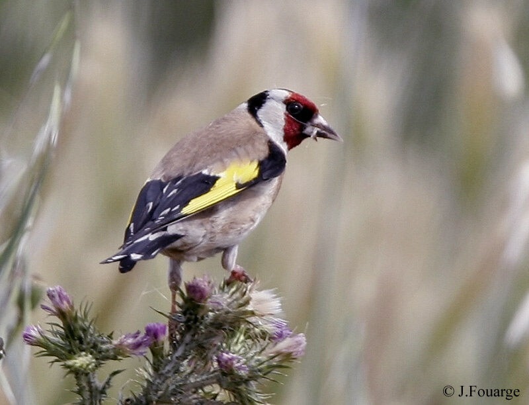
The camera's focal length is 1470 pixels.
I'm curious how wide the bird near (x=218, y=183) is.
(A) 1.7 inches
(B) 2.5 inches
(C) 3.7 inches
A

